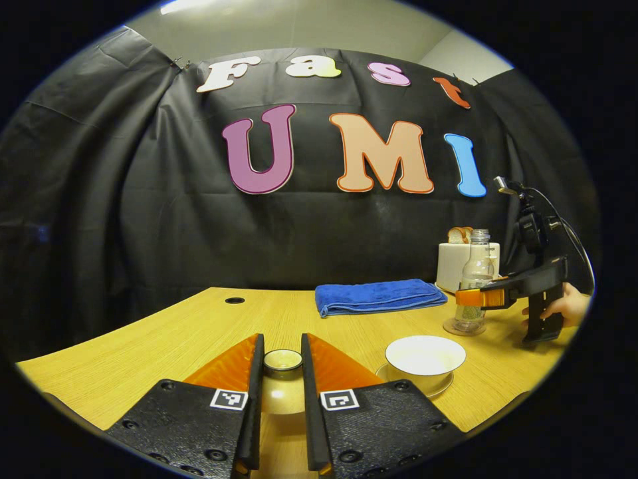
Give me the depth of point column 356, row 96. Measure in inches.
25.1 in.

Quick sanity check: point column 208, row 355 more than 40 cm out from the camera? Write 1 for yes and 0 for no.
0

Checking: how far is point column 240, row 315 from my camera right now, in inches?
16.6 in.

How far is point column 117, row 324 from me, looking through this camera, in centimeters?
35.0 cm.

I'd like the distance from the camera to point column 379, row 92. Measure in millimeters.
632 mm.

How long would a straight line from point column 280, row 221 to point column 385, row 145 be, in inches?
18.1 in.

